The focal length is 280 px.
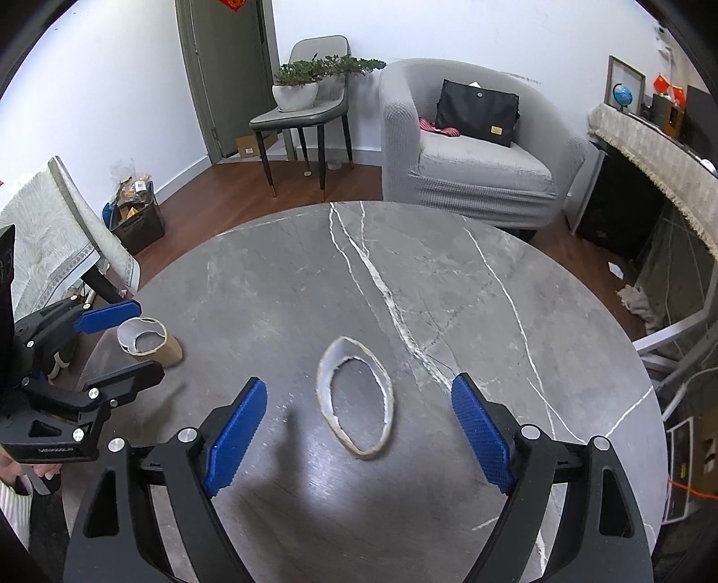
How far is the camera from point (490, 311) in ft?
0.563

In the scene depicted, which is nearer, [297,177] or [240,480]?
[240,480]

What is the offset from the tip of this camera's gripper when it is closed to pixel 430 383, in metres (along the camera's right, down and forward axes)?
(0.038, 0.008, 0.015)

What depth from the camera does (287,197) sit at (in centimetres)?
130.9

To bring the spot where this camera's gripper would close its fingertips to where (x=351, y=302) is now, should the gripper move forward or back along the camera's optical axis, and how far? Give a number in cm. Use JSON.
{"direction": "forward", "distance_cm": 5.4}

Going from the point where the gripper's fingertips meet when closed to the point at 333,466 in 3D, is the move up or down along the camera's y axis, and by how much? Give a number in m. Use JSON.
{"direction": "down", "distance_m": 0.045}

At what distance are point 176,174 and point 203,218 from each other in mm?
809

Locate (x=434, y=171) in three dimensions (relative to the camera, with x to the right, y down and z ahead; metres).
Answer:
(0.231, -0.396, 0.746)

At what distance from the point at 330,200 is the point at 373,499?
50.38 inches

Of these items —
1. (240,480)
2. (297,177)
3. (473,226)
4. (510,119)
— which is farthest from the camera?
(297,177)

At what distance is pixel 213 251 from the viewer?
23.1 centimetres

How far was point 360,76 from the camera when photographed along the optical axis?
108.2cm

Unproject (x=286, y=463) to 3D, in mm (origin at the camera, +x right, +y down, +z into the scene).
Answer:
(-37, 82, 120)

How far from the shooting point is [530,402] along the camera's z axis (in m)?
0.129

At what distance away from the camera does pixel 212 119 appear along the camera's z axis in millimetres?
1633

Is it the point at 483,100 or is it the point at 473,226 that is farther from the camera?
the point at 483,100

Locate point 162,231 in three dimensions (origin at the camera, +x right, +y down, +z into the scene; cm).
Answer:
(-110.1, -39.8, 123.0)

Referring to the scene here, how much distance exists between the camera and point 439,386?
0.467 feet

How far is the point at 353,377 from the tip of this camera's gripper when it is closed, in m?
0.021

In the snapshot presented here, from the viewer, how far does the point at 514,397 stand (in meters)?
0.132

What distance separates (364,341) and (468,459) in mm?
90

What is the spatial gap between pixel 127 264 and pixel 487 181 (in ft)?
3.373

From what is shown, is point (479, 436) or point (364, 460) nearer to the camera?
point (479, 436)

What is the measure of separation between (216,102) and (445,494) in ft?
8.329

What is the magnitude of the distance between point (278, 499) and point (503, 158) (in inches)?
38.90

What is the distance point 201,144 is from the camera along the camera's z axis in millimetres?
1702

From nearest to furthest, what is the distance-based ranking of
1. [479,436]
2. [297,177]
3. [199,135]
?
[479,436] → [297,177] → [199,135]
